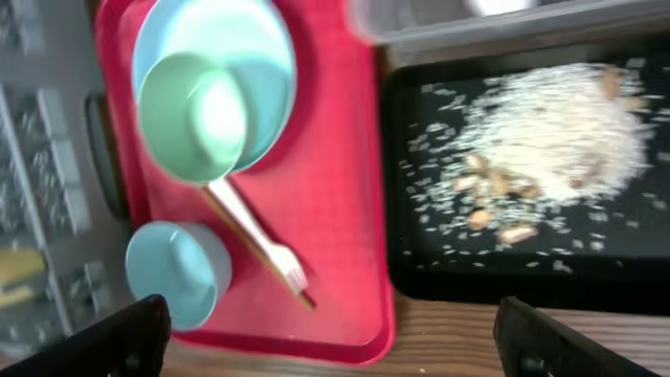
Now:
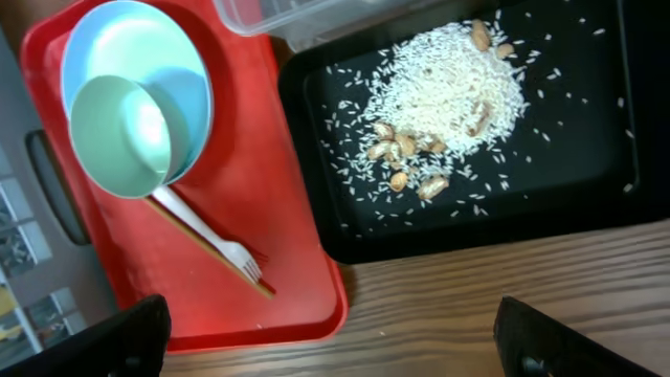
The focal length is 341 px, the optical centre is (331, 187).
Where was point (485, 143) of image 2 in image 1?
[586, 198]
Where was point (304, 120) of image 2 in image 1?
[389, 137]
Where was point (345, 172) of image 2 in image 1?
[420, 198]
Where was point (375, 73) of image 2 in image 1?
[477, 101]
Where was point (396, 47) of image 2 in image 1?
[507, 78]
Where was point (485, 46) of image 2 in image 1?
[612, 95]
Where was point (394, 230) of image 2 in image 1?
[461, 269]
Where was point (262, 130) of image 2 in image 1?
[338, 137]
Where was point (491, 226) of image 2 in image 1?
[573, 286]
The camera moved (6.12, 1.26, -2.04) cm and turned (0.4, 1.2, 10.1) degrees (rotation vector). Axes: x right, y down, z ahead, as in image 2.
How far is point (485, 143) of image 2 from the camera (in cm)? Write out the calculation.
Same point in image 1: (586, 198)
Lens distortion: small
With the camera's turn undone = (586, 198) rotated by (-0.4, -1.2, -10.1) degrees = (573, 157)
Shift in x = 573 − 485 = 88 px
Pixels from centre = 573 − 331 = 242 px
Depth = (focal length × move right − pixels from centre × move ahead) ÷ shift = (341 × 6.12 − 242 × (-2.04)) ÷ 88 = (2086.92 − (-493.68)) ÷ 88 = 2580.6 ÷ 88 = 29.3 cm
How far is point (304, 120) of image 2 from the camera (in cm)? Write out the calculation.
Same point in image 1: (389, 137)
Lens distortion: small
With the camera's turn undone = (389, 137) rotated by (-0.4, -1.2, -10.1) degrees = (372, 131)
Shift in x = 372 − 304 = 68 px
Pixels from centre = 372 − 331 = 41 px
Depth = (focal length × move right − pixels from centre × move ahead) ÷ shift = (341 × 6.12 − 41 × (-2.04)) ÷ 68 = (2086.92 − (-83.64)) ÷ 68 = 2170.56 ÷ 68 = 31.9 cm
